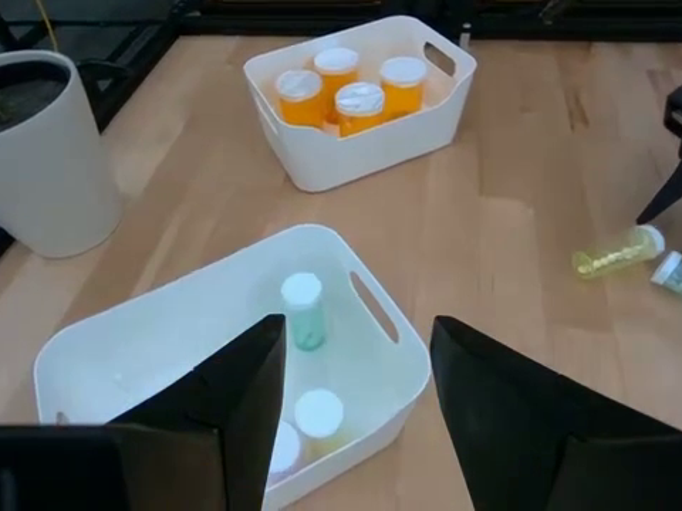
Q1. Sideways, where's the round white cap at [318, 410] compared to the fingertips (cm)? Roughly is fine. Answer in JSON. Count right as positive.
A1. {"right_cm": -1}

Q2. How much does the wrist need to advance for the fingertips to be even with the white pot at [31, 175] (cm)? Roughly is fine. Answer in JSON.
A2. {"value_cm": 25}

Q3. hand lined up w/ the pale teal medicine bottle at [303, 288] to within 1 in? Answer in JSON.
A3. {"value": false}

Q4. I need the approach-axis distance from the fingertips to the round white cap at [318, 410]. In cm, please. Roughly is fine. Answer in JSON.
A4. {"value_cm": 11}

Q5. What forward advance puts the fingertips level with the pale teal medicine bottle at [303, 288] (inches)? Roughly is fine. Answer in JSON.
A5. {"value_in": 7}

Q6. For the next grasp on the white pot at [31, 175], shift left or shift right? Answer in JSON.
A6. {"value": "left"}

